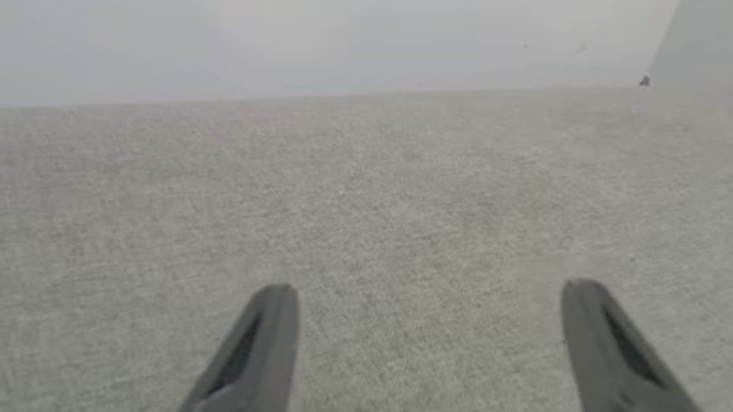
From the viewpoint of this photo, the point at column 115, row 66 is 40.0 cm away.
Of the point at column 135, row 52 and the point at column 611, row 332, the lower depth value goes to the point at column 611, row 332.
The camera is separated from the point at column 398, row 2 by 46.5 cm.
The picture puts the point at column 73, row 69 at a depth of 39.0 cm.
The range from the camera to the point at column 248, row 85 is 44.6 cm.
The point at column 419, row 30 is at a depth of 48.9 cm.
